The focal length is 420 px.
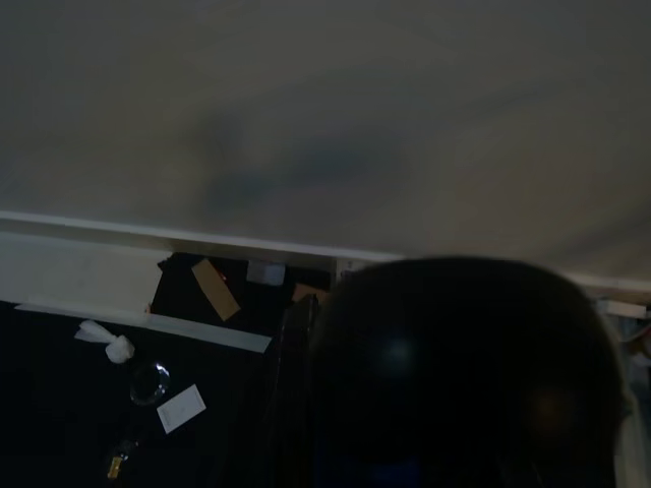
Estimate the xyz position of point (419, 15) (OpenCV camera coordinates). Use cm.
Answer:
(6.4, -16.2, 29.7)

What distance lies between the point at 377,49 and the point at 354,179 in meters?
0.192

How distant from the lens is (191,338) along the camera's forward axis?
29.43 inches

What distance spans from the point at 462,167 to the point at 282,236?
33.7 cm

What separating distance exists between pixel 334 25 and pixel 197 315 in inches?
23.29

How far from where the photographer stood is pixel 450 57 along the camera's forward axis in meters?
0.326

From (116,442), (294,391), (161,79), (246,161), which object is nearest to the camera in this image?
(294,391)

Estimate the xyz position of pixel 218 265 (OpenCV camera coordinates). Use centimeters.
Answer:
(-21.3, 4.4, 79.3)

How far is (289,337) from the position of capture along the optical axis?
0.259ft

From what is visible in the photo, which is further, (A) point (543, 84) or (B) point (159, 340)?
(B) point (159, 340)

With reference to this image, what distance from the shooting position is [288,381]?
0.236 feet

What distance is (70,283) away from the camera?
2.657ft

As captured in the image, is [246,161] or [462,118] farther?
[246,161]

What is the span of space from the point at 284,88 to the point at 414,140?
0.459 feet

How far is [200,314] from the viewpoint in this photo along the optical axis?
2.505 feet

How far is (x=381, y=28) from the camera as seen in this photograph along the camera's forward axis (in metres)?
0.312

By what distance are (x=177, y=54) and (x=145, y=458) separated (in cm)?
62.4

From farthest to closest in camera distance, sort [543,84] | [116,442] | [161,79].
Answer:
[116,442]
[161,79]
[543,84]

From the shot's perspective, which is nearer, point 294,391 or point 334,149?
point 294,391

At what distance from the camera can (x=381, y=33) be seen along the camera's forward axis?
315mm

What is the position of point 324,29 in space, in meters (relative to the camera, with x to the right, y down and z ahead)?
(-0.004, -0.163, 0.319)

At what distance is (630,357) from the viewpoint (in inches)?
26.70

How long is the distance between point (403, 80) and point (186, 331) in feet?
1.943
